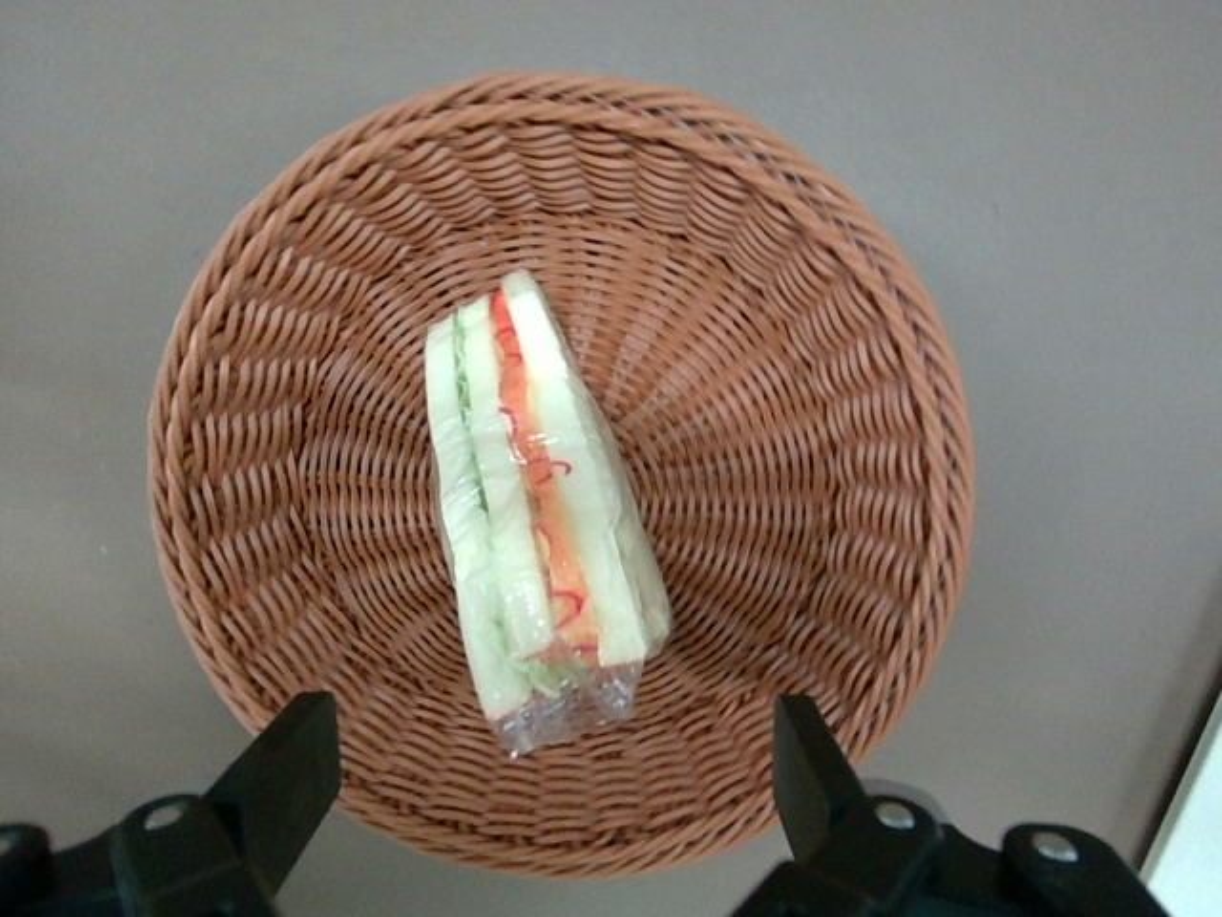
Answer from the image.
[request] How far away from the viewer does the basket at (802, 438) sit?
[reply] That's 11.6 in.
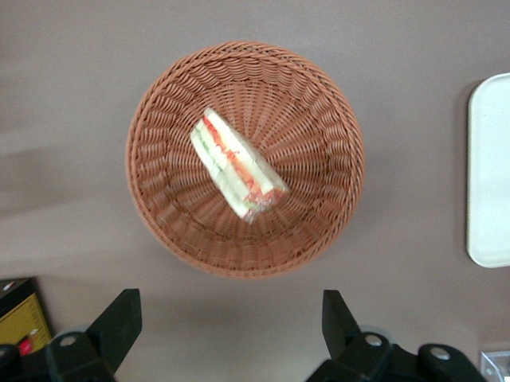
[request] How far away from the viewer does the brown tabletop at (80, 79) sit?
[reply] That's 16.2 in.
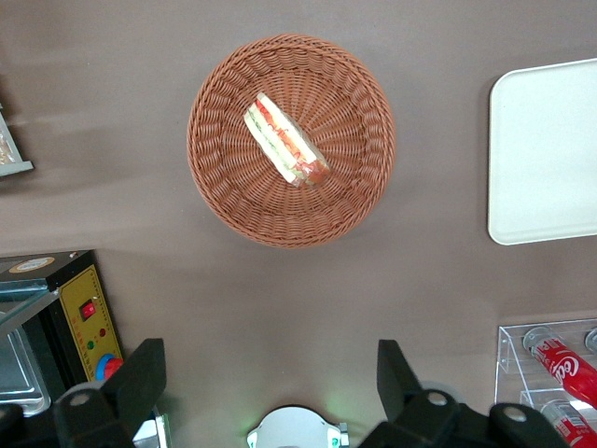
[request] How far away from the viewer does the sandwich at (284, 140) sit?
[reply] That's 18.1 in.
